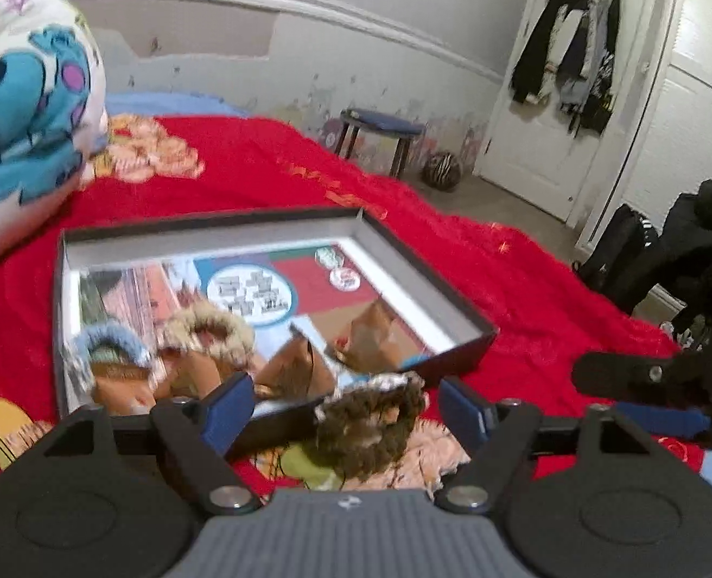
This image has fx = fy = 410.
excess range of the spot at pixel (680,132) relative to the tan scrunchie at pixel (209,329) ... 115.2 centimeters
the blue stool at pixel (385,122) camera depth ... 132.3 centimeters
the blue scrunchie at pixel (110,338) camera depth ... 23.9 centimeters
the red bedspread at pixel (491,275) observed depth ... 49.1 centimeters
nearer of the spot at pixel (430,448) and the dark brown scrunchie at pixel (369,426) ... the dark brown scrunchie at pixel (369,426)
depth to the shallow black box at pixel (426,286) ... 38.6 centimeters
